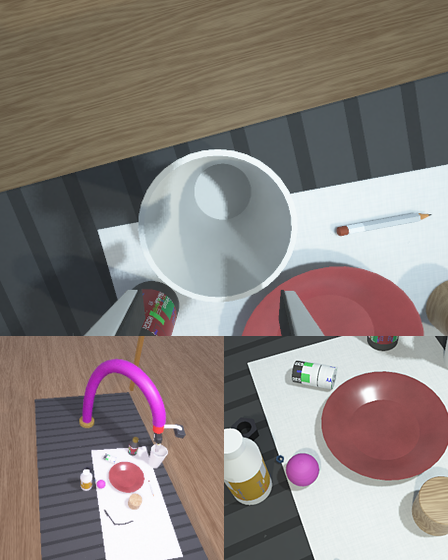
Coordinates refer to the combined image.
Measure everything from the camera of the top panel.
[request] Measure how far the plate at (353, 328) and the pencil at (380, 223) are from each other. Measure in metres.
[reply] 0.112 m
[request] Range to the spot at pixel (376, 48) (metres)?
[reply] 1.042 m
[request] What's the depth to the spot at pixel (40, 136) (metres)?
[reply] 1.097 m
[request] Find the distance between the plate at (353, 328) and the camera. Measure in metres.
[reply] 0.255 m
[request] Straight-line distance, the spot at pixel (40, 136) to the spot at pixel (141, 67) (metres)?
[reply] 0.471 m
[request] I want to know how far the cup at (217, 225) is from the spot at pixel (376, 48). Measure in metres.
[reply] 1.110 m
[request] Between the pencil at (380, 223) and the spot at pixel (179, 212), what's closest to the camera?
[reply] the spot at pixel (179, 212)
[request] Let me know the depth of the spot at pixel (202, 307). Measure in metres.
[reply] 0.261 m
